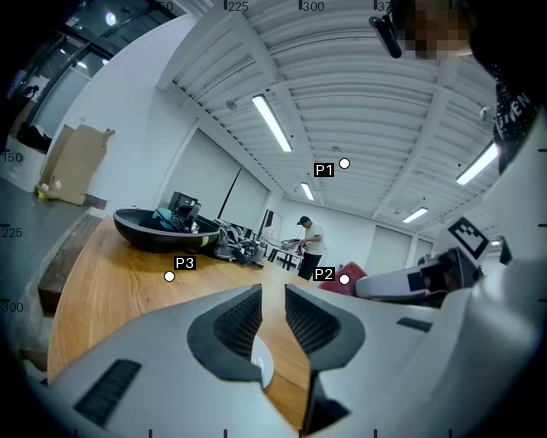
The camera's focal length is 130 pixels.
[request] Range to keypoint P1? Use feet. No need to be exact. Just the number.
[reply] 8
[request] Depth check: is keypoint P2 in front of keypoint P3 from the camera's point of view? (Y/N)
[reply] Y
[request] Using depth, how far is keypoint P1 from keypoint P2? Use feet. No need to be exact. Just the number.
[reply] 10
